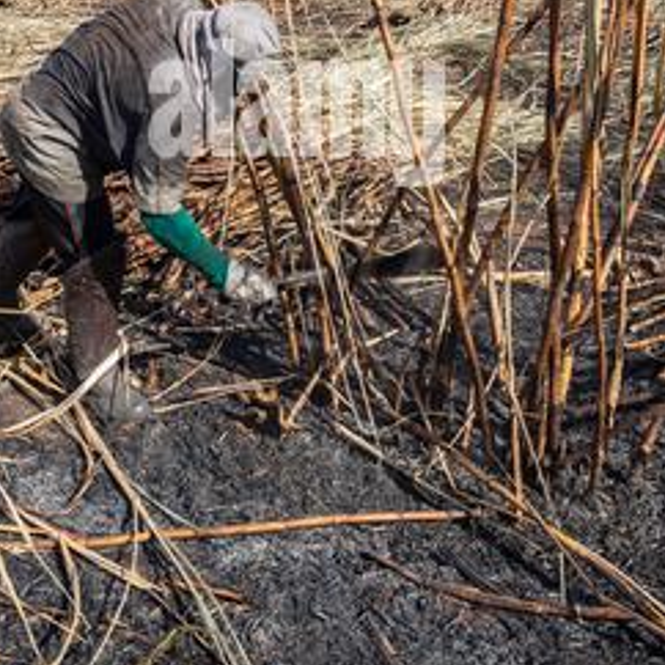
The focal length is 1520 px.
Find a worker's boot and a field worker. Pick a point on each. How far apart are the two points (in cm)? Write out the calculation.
Worker's boot: at (100, 336), depth ≈ 406.4 cm
Field worker: at (116, 130), depth ≈ 389.4 cm
Difference across the image ≈ 55.2 cm
Depth difference = 406.4 − 389.4 = 17.0 cm
Distance = √(difference across the image² + depth difference²) = √(55.2² + 17.0²) = 57.8 cm
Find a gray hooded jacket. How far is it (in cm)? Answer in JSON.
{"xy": [133, 94], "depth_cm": 384.6}
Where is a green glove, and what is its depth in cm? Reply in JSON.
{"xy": [188, 245], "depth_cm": 387.8}
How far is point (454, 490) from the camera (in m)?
3.623
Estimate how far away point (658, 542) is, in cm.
346.0
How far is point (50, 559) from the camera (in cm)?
354.9
